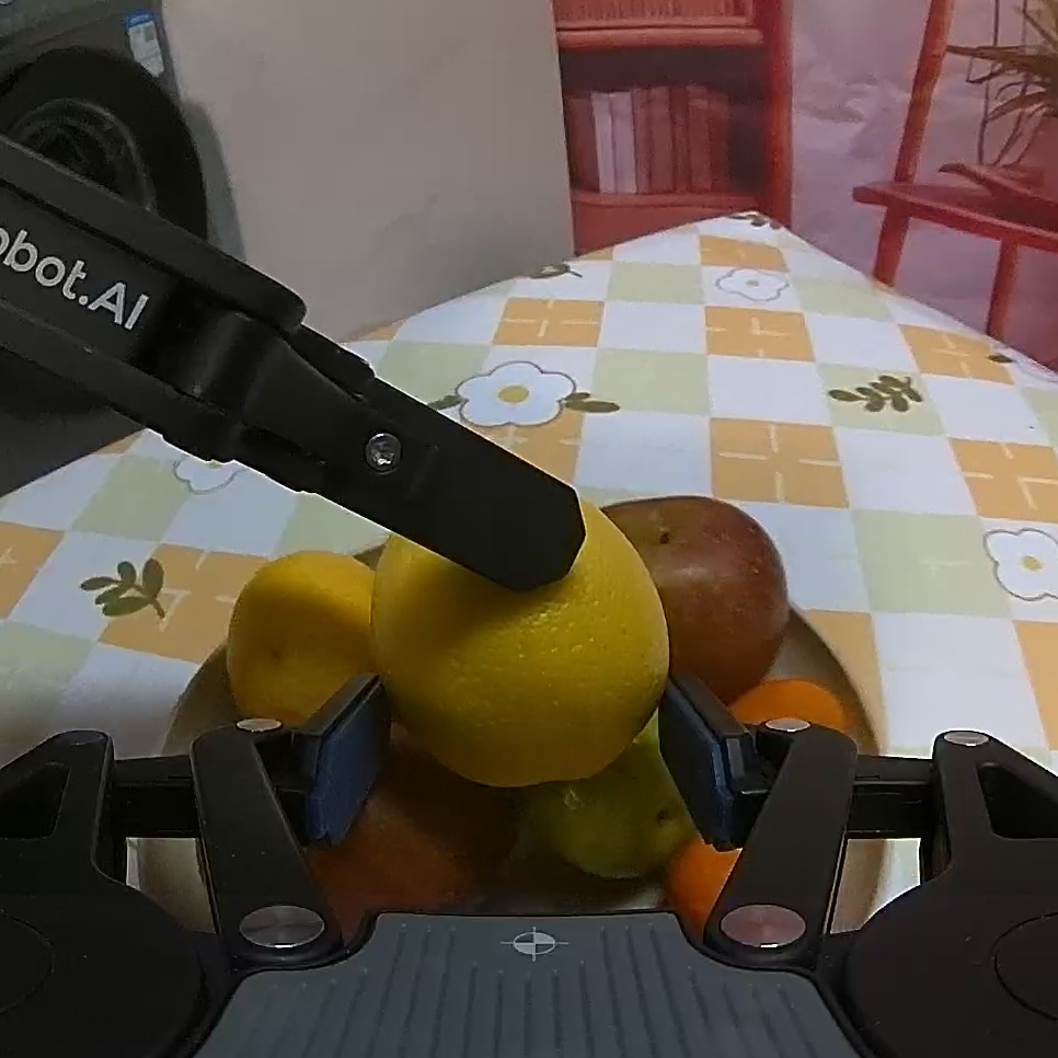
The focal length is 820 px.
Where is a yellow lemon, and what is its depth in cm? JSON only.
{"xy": [521, 690], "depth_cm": 12.0}
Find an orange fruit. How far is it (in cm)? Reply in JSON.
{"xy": [430, 839], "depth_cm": 15.8}
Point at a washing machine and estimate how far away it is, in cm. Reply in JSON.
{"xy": [54, 53], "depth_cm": 76.1}
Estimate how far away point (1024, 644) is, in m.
0.239
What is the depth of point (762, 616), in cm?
19.9
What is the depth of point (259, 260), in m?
1.238
